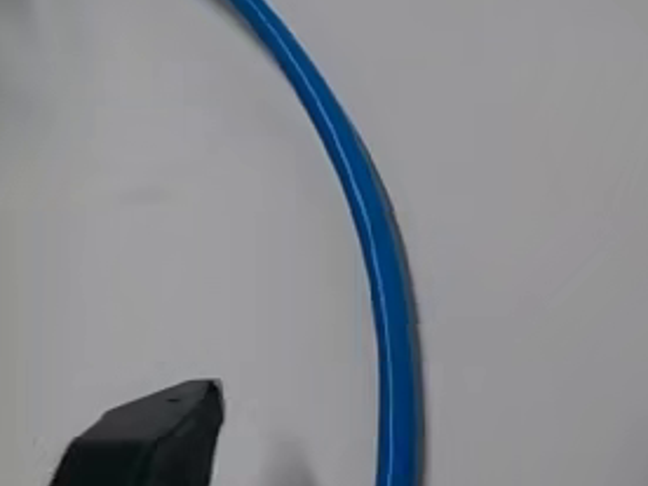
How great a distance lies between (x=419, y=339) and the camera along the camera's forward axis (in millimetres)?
127

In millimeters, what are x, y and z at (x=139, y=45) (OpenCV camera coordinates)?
(-37, -40, 195)

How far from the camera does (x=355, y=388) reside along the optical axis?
0.417 ft

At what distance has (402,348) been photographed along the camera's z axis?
12.3 cm

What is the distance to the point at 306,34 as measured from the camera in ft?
0.57

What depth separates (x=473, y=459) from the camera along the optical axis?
0.374 ft

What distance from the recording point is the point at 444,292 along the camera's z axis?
13.0cm

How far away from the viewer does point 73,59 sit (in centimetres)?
20.1

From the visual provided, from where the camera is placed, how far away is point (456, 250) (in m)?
0.13

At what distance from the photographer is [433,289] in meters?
0.13

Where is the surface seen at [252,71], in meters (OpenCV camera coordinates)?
(-0.013, -0.031, 0.177)
